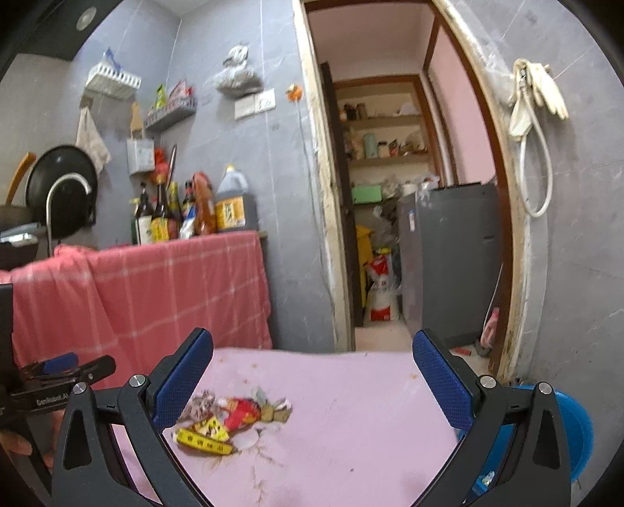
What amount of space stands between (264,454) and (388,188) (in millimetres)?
1912

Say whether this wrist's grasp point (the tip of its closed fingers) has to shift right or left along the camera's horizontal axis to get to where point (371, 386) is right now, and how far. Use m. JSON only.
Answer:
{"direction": "right", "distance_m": 0.085}

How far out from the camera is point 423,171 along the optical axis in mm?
1815

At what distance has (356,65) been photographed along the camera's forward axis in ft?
5.415

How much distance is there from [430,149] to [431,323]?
1.469 metres

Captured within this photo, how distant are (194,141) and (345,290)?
34.20 inches

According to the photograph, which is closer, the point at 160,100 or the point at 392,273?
the point at 160,100

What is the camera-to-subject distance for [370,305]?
5.498 ft

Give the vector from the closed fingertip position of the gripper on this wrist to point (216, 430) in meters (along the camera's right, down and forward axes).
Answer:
(-0.104, 0.151, 0.071)

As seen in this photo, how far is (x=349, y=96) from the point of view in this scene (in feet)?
6.041

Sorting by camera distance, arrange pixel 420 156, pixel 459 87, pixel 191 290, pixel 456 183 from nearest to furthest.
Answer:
pixel 191 290 → pixel 459 87 → pixel 456 183 → pixel 420 156

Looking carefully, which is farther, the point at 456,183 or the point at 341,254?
the point at 456,183

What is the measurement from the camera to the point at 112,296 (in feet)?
0.873

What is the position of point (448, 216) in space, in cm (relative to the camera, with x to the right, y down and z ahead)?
(65.4, -20.8, 98.3)

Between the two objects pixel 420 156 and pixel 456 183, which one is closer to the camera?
pixel 456 183

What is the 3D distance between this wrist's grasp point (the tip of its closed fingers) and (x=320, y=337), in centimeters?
74.9

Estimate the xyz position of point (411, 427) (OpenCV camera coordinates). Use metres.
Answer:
(0.113, 0.185, 0.201)

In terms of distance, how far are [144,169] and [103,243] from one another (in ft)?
1.142

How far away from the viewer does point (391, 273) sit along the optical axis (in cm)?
163.2

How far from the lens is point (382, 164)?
1.882 m

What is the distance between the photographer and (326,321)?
824mm

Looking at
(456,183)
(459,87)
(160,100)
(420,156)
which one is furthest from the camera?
(420,156)

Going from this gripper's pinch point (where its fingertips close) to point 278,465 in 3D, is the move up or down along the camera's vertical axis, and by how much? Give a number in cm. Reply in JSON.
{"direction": "down", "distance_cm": 16.5}

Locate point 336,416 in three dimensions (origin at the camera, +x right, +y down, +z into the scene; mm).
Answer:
(32, 189, 245)

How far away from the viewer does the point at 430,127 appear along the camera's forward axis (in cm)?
161.6

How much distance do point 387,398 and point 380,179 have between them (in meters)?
1.923

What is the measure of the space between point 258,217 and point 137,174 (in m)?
0.592
